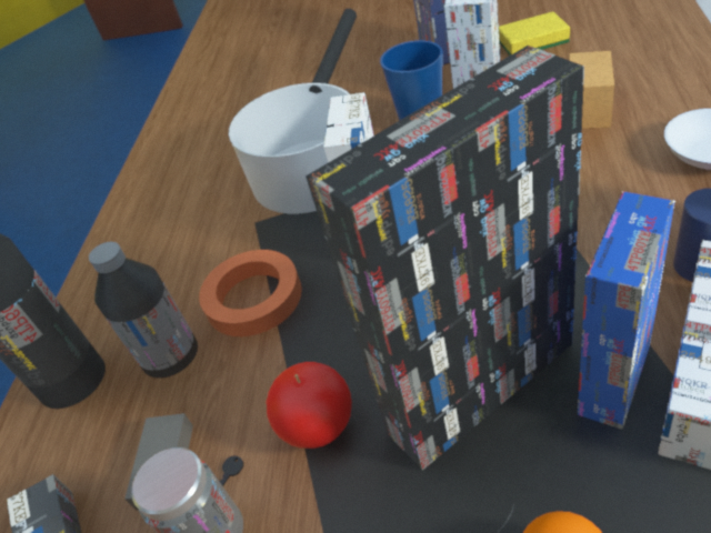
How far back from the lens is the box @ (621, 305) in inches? 18.8
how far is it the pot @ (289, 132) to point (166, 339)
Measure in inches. 16.0
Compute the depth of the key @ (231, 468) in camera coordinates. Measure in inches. 25.1
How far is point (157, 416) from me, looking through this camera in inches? 26.5
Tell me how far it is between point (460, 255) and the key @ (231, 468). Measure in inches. 12.6
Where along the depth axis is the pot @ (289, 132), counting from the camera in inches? 38.9
